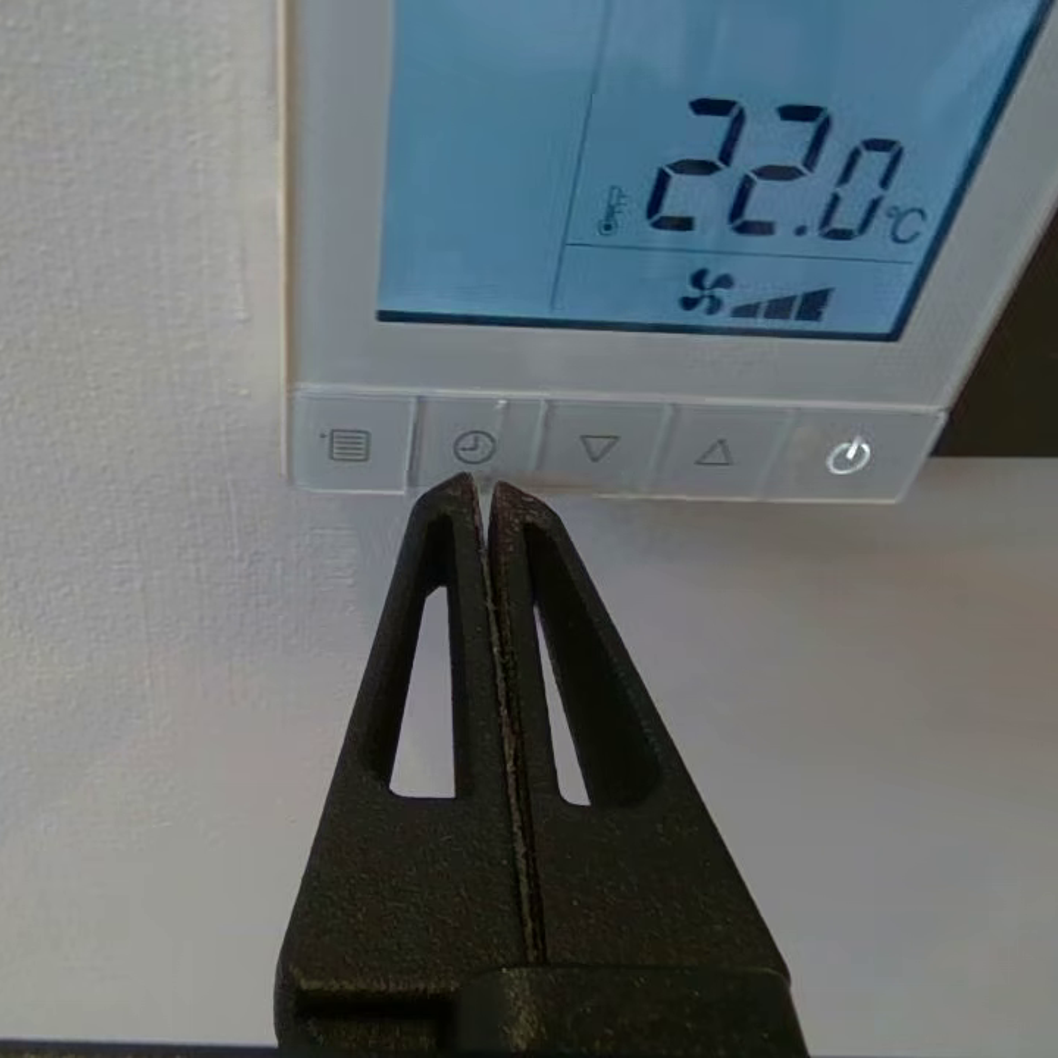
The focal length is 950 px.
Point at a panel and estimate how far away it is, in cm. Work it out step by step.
Pixel: (639, 368)
Endpoints: (287, 252), (1032, 252)
Size in the image = 1032 - 287 = 745 px
Real size ≈ 8.6 cm
Depth = focal length × real size / size in the image = 950 × 8.6 / 745 = 11.0 cm
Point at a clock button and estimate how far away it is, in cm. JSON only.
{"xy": [473, 447], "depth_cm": 11.9}
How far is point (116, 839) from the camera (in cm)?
18.7
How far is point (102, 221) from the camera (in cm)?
11.6
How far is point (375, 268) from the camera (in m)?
0.106
